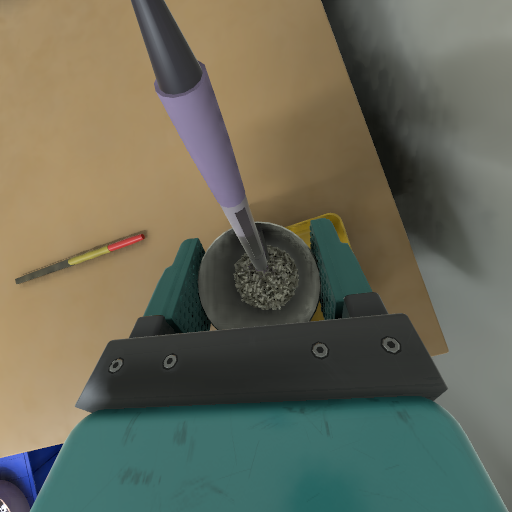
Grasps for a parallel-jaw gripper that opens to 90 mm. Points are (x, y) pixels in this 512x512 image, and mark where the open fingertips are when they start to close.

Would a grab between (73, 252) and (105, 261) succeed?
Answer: No

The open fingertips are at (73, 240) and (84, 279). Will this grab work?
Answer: Yes

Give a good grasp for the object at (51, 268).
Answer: [[75, 247], [82, 272]]

